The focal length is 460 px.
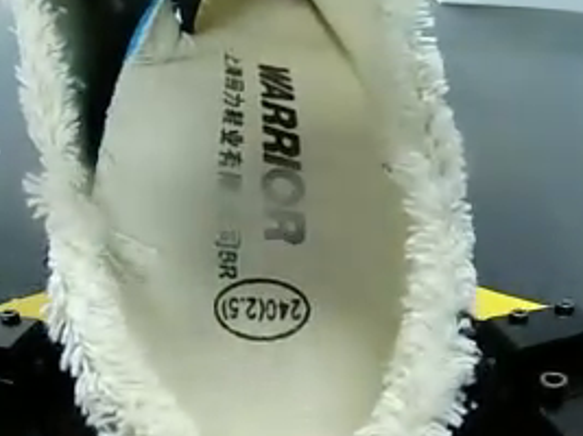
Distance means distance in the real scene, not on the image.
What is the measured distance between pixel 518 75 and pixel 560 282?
0.144 meters

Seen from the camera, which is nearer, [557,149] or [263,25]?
[263,25]

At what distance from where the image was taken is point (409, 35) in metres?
0.088

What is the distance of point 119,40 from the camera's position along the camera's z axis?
0.108 metres

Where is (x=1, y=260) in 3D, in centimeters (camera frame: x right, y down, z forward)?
(-9.0, 1.8, 12.5)

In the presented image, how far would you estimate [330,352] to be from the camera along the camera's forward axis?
8.2 centimetres

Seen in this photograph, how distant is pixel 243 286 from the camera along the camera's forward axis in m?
0.086

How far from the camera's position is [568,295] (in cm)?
12.5

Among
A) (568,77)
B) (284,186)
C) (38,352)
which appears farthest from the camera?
(568,77)

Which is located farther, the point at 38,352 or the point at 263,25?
the point at 263,25

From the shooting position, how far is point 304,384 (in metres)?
0.078

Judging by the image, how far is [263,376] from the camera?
7.8cm

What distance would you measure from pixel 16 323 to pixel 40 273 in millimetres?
56

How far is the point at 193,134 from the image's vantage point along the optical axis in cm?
9.6

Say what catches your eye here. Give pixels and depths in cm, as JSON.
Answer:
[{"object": "shoe", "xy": [223, 151], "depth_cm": 9.6}]

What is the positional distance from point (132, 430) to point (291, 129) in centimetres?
7.0

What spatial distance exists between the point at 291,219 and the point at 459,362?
4.3 centimetres

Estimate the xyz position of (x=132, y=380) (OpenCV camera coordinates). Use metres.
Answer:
(-0.024, 0.027, 0.067)
